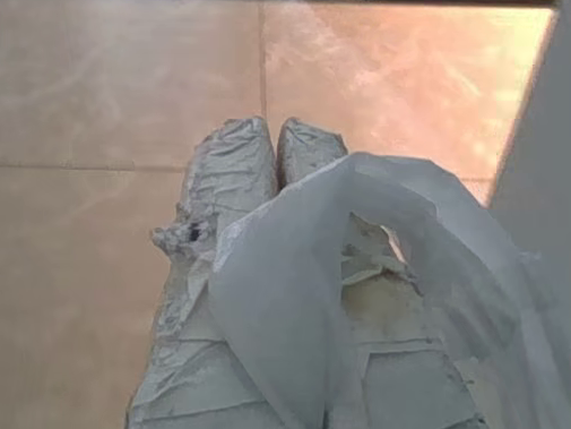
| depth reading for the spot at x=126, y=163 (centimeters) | 111 |
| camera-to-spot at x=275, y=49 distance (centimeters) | 138 |
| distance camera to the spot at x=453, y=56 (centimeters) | 140 |
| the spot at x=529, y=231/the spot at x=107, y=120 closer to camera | spot at x=529, y=231 |
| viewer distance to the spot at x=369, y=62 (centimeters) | 137 |
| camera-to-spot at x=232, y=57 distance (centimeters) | 135 |
